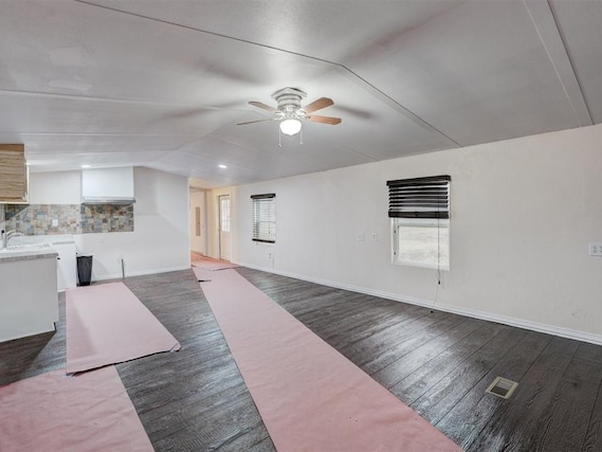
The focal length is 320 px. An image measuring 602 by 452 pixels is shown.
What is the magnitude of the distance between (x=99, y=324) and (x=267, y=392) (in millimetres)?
2759

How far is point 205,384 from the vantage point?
8.20ft

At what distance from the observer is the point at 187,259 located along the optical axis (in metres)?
8.16

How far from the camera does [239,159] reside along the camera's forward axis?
5.40 m

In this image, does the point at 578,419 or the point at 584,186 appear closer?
the point at 578,419

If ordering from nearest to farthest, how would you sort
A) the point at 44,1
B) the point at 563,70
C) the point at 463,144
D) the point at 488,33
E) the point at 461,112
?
1. the point at 44,1
2. the point at 488,33
3. the point at 563,70
4. the point at 461,112
5. the point at 463,144

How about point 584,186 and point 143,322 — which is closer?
point 584,186

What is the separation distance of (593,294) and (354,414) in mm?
2805

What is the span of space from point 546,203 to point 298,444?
11.2 feet

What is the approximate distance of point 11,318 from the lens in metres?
3.50

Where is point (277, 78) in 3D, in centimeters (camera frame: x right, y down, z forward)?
(-17, -109, 235)

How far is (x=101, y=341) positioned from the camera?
341cm

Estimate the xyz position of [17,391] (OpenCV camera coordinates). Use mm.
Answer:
(-2179, 1268, 2434)

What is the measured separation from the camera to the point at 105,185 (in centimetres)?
663

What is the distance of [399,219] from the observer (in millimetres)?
4879

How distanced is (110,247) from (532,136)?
7771mm

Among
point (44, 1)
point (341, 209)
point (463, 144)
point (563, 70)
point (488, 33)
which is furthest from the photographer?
point (341, 209)

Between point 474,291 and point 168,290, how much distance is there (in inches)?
194

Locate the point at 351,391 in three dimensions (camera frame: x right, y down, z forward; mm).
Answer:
(376, 1224, 2363)

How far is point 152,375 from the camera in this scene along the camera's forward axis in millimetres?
2659

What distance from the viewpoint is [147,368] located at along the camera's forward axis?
2768mm

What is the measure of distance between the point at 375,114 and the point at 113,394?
3.26m

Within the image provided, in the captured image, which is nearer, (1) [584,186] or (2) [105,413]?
(2) [105,413]
